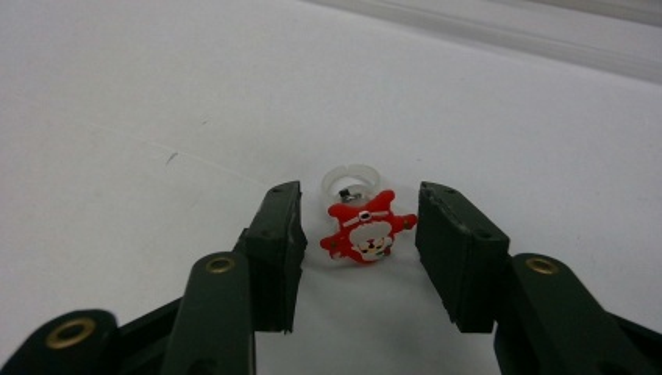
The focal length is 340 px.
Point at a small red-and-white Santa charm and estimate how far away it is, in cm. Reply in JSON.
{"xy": [369, 222], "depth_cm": 8.4}
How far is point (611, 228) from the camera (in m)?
0.112
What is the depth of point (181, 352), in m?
0.043
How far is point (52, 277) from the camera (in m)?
0.106
